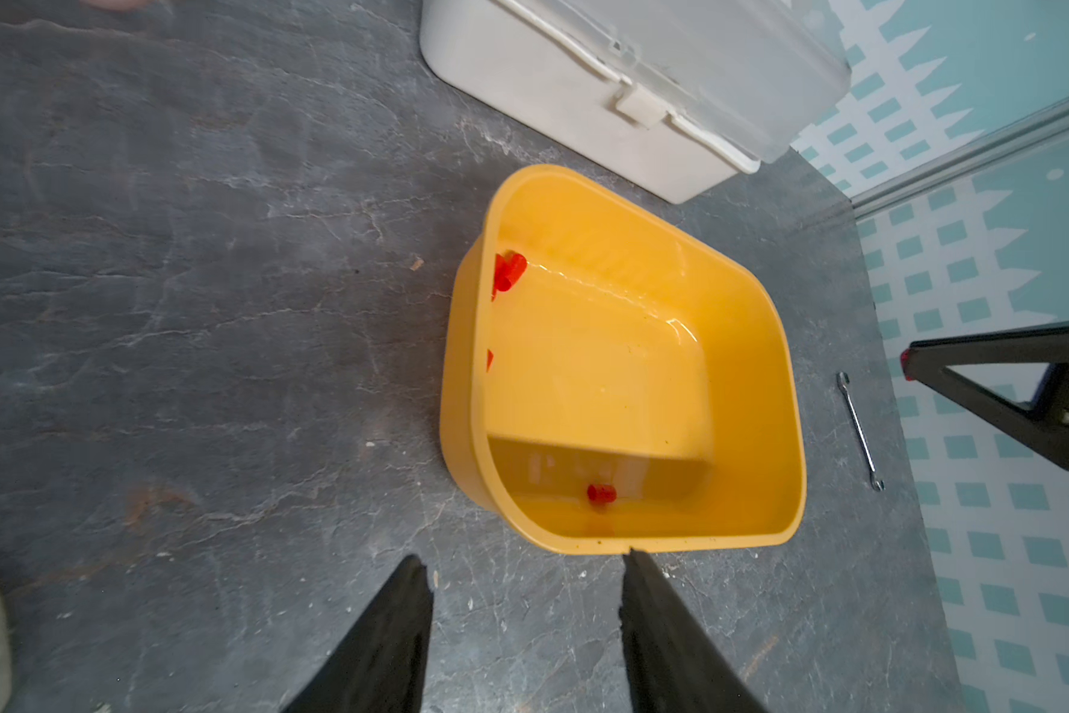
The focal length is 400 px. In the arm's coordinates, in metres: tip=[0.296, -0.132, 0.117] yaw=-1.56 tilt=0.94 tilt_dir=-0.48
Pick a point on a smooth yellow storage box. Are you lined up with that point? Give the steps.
Smooth yellow storage box: pixel (635, 389)
Going straight down, the gripper lands at: (389, 539)
Offset right in the image ≈ 0.159 m
Offset up in the image ≈ 0.082 m
Image right, in the arm's axes = (cos(yaw), sin(yaw)) = (cos(-1.56), sin(-1.56)) = (0.011, -1.000)
Image up, in the arm's axes = (-sin(yaw), cos(yaw)) = (1.000, 0.011)
Move = offset right * image right + offset up * image up = 0.159 * (0.011, -1.000) + 0.082 * (1.000, 0.011) = (0.084, -0.158) m
Target = tip + move = (0.296, -0.132) + (0.084, -0.158) = (0.380, -0.290) m
Length of the move = sqrt(0.084^2 + (-0.158)^2) = 0.179 m
Lined up (within 0.02 m)? 0.179 >= 0.02, so no
